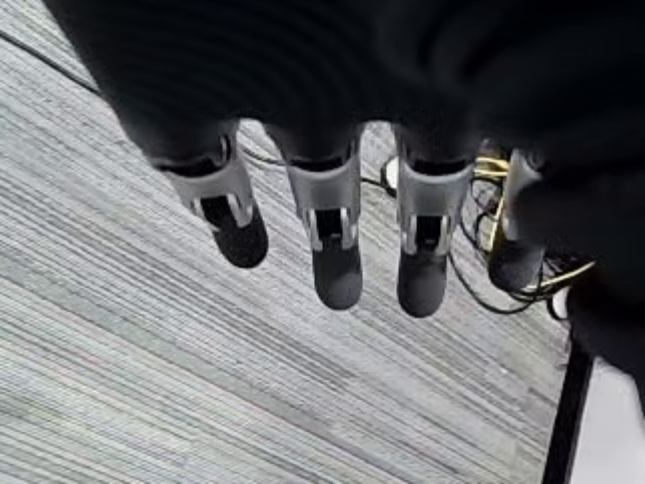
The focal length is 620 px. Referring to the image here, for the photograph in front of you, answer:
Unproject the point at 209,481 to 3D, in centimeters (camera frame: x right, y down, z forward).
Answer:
(-11.7, 24.3, 62.2)

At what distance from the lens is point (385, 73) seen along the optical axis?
0.230ft

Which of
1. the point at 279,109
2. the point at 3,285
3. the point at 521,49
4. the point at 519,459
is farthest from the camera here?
the point at 519,459

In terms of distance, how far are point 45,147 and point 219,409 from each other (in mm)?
297

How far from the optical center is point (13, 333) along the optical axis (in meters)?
0.58

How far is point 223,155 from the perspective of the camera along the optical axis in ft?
0.45

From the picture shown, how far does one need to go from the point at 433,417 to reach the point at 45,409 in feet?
1.48

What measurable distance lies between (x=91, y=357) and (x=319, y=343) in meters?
0.25

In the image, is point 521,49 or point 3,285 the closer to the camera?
point 521,49

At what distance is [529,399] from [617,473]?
0.562 ft

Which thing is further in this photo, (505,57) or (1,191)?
(1,191)

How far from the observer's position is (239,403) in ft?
2.18

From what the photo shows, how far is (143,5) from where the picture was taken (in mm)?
69

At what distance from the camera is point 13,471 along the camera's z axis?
54.8cm

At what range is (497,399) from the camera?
84.7 centimetres

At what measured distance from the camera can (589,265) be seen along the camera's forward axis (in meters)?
0.07

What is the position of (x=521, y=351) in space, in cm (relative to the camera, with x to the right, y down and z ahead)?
(29.6, 15.9, 89.4)

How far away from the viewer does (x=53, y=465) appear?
0.56 meters

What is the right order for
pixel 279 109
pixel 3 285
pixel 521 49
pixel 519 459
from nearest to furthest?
pixel 521 49 < pixel 279 109 < pixel 3 285 < pixel 519 459

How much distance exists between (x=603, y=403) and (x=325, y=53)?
0.89m

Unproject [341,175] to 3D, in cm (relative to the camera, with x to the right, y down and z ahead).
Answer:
(0.5, -1.4, 14.5)

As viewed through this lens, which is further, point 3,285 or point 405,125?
point 3,285
